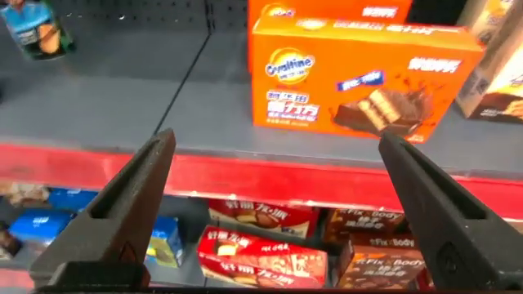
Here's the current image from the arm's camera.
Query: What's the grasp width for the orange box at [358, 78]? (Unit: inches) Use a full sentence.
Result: The orange box at [358, 78] is approximately 4.2 in in width.
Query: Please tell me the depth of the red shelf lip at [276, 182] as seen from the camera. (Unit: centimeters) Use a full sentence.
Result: Measured from the camera, the red shelf lip at [276, 182] is 25.8 cm away.
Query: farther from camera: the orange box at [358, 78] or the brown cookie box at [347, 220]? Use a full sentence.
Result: When the orange box at [358, 78] and the brown cookie box at [347, 220] are compared by camera distance, the farther is the brown cookie box.
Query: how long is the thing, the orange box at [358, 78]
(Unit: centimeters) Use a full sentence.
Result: A ruler laid along the orange box at [358, 78] would read about 17.8 cm.
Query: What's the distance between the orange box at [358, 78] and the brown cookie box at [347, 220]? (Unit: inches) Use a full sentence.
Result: Going straight from the orange box at [358, 78] to the brown cookie box at [347, 220] covers 15.9 in.
